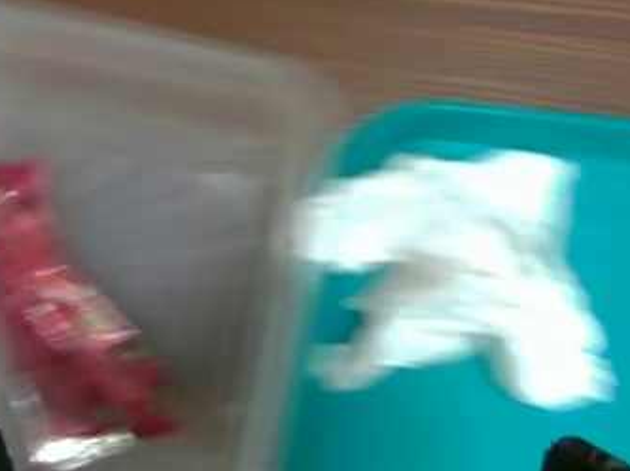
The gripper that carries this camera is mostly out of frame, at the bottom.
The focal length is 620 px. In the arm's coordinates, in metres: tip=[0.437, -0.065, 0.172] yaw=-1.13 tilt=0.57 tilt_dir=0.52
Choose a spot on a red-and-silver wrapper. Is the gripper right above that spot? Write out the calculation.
Red-and-silver wrapper: at (63, 326)
Spot straight below the gripper: (295, 368)
Offset right in the picture ≈ -0.100 m
Offset up in the picture ≈ 0.016 m
Picture right, in the arm's axes = (cos(yaw), sin(yaw)) = (cos(-1.13), sin(-1.13)) = (0.427, -0.904)
Picture up, in the arm's axes = (-sin(yaw), cos(yaw)) = (0.904, 0.427)
Move = offset right × picture right + offset up × picture up = -0.100 × (0.427, -0.904) + 0.016 × (0.904, 0.427) = (-0.028, 0.097) m
Target = tip + move = (0.437, -0.065) + (-0.028, 0.097) = (0.409, 0.032) m
Distance to move = √((-0.028)² + 0.097²) = 0.101 m
Lined up (within 0.02 m)? 0.101 ≥ 0.02, so no
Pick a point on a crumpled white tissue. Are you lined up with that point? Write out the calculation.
Crumpled white tissue: at (466, 280)
Spot straight below the gripper: (295, 368)
Offset right in the picture ≈ 0.067 m
Offset up in the picture ≈ 0.037 m
Picture right, in the arm's axes = (cos(yaw), sin(yaw)) = (cos(-1.13), sin(-1.13)) = (0.427, -0.904)
Picture up, in the arm's axes = (-sin(yaw), cos(yaw)) = (0.904, 0.427)
Move = offset right × picture right + offset up × picture up = 0.067 × (0.427, -0.904) + 0.037 × (0.904, 0.427) = (0.062, -0.045) m
Target = tip + move = (0.437, -0.065) + (0.062, -0.045) = (0.499, -0.110) m
Distance to move = √(0.062² + (-0.045)²) = 0.077 m
Lined up (within 0.02 m)? 0.077 ≥ 0.02, so no
